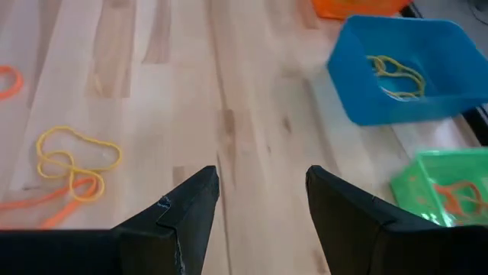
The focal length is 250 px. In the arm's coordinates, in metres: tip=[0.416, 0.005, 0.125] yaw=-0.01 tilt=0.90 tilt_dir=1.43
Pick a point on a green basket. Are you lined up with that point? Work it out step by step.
Green basket: pixel (439, 169)
Where the gripper would land if lowered vertically: (230, 229)
Error right in the image ≈ 0.224 m
Error up in the image ≈ 0.064 m
Image right, in the arm's axes = (cos(yaw), sin(yaw)) = (cos(-0.01), sin(-0.01)) = (1.000, -0.010)
Image up, in the arm's axes = (-sin(yaw), cos(yaw)) = (0.010, 1.000)
Move = error right × image right + error up × image up = 0.224 × (1.000, -0.010) + 0.064 × (0.010, 1.000) = (0.225, 0.062) m
New position = tip + move = (0.416, 0.005) + (0.225, 0.062) = (0.641, 0.067) m
Distance to move = √(0.225² + 0.062²) = 0.233 m
Lined up (within 0.02 m)? 0.233 ≥ 0.02, so no
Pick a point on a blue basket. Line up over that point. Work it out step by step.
Blue basket: pixel (429, 44)
Where the gripper would land if lowered vertically: (230, 229)
Error right in the image ≈ 0.285 m
Error up in the image ≈ 0.261 m
Image right, in the arm's axes = (cos(yaw), sin(yaw)) = (cos(-0.01), sin(-0.01)) = (1.000, -0.010)
Image up, in the arm's axes = (-sin(yaw), cos(yaw)) = (0.010, 1.000)
Move = error right × image right + error up × image up = 0.285 × (1.000, -0.010) + 0.261 × (0.010, 1.000) = (0.288, 0.258) m
New position = tip + move = (0.416, 0.005) + (0.288, 0.258) = (0.704, 0.263) m
Distance to move = √(0.288² + 0.258²) = 0.387 m
Already lined up (within 0.02 m)? 0.387 ≥ 0.02, so no
